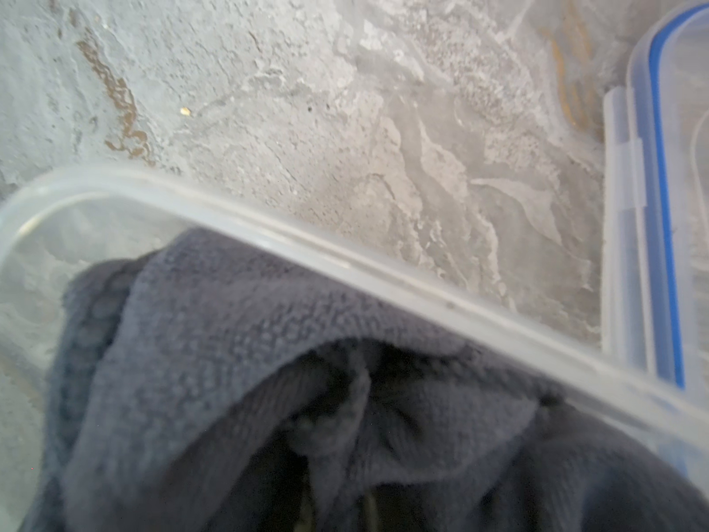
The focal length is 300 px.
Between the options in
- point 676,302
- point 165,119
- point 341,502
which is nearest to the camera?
point 341,502

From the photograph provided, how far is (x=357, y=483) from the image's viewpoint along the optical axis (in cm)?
6.6

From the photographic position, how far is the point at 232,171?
0.122 meters

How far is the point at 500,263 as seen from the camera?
0.373 ft

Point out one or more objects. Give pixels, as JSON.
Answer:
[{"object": "grey-blue cloth", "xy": [255, 359]}, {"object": "blue-rimmed clear lid", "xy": [664, 221]}]

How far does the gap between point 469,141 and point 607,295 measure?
0.071 metres

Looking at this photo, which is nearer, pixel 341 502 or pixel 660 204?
pixel 341 502

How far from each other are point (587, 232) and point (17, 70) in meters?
0.252

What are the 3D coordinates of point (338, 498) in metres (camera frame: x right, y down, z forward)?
(-0.004, 0.045, 0.063)

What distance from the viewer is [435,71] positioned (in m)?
0.118

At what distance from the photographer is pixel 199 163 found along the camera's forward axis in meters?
0.123

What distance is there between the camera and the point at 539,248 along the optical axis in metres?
0.113

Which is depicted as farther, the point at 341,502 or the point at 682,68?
the point at 682,68

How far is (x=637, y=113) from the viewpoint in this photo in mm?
111

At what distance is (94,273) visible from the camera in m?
0.065

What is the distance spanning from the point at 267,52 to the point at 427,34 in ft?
0.216

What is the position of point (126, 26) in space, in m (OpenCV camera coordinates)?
(-0.102, -0.100, 0.126)

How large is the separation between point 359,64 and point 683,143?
12.0 centimetres
